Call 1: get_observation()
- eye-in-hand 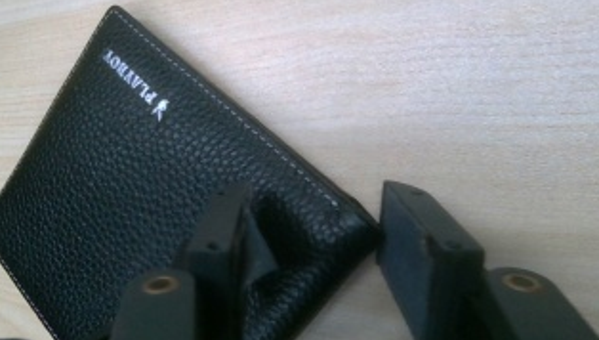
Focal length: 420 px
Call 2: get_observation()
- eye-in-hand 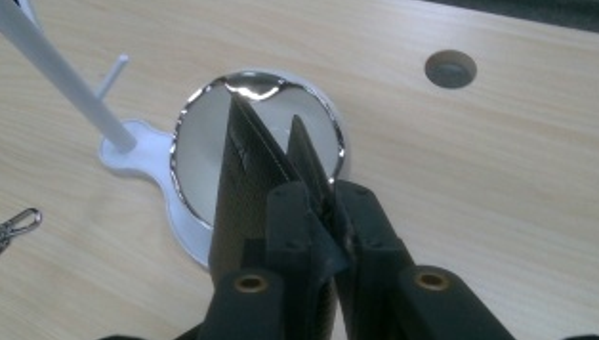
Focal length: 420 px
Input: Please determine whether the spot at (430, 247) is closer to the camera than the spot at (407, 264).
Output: No.
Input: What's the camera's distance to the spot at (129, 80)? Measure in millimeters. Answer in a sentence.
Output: That's 464mm.
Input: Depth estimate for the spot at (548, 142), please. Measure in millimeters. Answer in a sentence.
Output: The spot at (548, 142) sits about 373mm away.
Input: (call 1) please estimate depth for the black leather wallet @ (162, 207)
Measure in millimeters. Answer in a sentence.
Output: I'd estimate 109mm.
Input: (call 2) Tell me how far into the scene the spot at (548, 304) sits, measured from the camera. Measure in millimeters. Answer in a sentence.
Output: Its depth is about 312mm.
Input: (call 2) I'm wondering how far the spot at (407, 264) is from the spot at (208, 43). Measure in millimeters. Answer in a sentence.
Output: The distance is about 446mm.
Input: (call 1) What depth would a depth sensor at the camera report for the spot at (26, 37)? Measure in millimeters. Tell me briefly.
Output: 168mm, roughly.
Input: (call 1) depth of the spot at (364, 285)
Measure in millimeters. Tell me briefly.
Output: 116mm or so.
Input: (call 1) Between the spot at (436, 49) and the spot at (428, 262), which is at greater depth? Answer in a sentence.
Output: The spot at (436, 49) is further away.
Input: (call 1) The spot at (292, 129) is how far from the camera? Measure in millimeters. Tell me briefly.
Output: Close to 122mm.
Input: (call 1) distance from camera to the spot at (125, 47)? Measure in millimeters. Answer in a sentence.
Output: The depth is 127mm.
